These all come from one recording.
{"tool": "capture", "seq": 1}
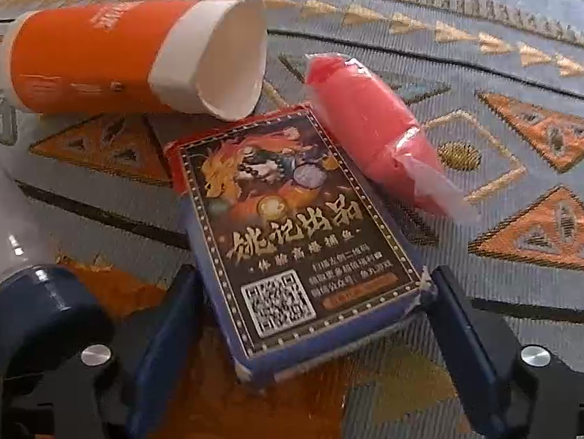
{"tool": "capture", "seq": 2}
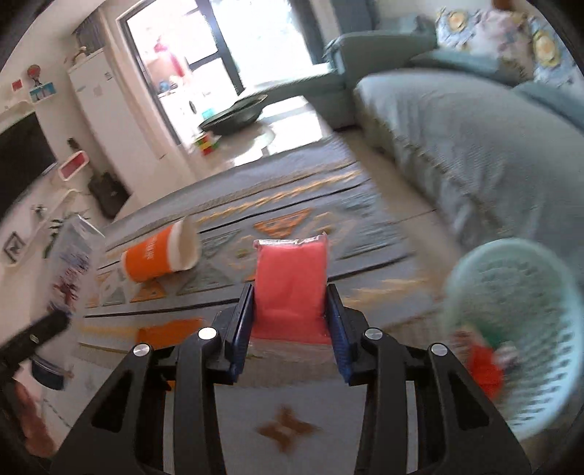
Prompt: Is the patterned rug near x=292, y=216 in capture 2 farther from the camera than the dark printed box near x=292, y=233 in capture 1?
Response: yes

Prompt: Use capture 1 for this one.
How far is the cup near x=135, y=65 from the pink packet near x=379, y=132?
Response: 8.2 cm

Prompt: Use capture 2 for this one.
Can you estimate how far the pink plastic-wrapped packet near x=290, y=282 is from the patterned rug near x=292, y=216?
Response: 18.4 cm

